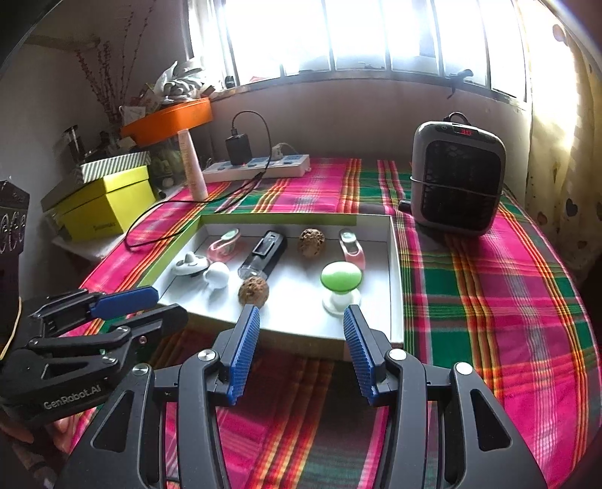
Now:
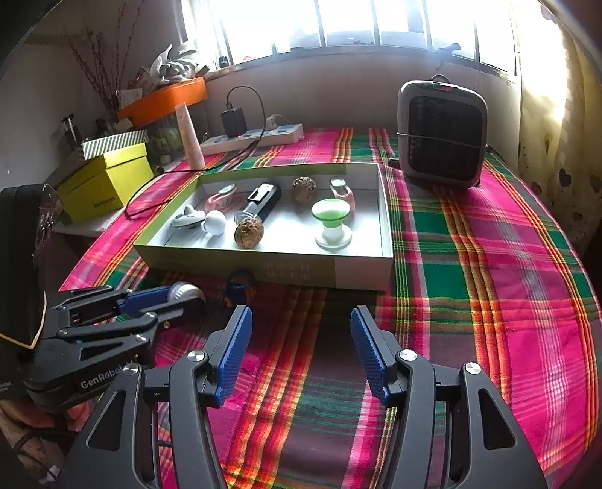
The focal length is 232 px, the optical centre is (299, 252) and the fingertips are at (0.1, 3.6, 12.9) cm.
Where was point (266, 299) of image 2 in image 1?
[271, 369]
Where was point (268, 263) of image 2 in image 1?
[275, 338]
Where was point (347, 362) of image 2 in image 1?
[349, 434]
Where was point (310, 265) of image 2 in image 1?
[318, 343]
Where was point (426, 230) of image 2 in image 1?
[437, 292]
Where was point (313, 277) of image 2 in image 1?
[320, 352]
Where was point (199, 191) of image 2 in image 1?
[201, 232]
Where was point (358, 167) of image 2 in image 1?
[369, 219]
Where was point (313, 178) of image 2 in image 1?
[321, 229]
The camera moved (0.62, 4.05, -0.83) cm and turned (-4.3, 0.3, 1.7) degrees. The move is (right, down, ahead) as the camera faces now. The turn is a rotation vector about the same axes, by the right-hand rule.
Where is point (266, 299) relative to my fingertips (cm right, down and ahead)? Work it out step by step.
Match in image 1: (271, 369)
Lens distortion: too large to triangulate
Depth by eye ~ 17.2 cm
Right of the camera = (x - centre x) * depth / focal length = (266 - 299) * 17.2 / 232 = -2.4 cm
Down from the camera = (y - centre y) * depth / focal length = (299 - 252) * 17.2 / 232 = 3.5 cm
Offset = (right, down, depth) - fingertips = (-2.4, 3.5, 17.2) - (0.1, 3.6, 12.9) = (-2.5, -0.1, 4.3) cm
Between the fingers? no
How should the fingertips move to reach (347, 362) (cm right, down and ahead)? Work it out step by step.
Match in image 1: (349, 434)
Lens distortion: too large to triangulate
Depth by eye ~ 12.8 cm
Right of the camera ~ 2.9 cm
Down from the camera ~ 6.7 cm
Offset = (right, down, depth) - fingertips = (2.9, 6.7, 12.8) - (0.1, 3.6, 12.9) = (2.8, 3.1, -0.1) cm
Between the fingers? no
